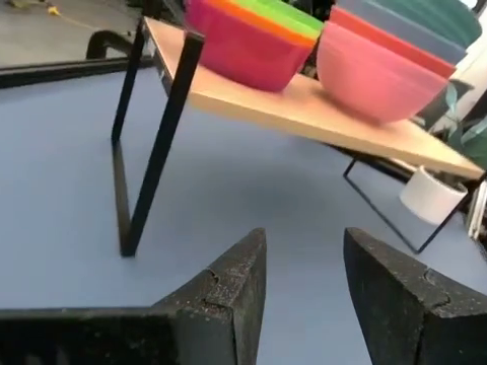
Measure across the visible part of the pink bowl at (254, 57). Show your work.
Actual size ≈ 4.5 cm
Edges: (227, 77), (250, 25)
Apparent size = sqrt((250 - 227)^2 + (77 - 25)^2) = 57 px
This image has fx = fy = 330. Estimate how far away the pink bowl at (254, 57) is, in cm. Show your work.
Depth = focal length * actual size / apparent size = 330 * 4.5 / 57 = 26.1 cm
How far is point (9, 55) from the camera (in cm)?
197.9
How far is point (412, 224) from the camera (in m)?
0.57
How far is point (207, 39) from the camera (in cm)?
25.7
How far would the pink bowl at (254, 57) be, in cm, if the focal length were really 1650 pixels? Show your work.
Depth = focal length * actual size / apparent size = 1650 * 4.5 / 57 = 130.3 cm
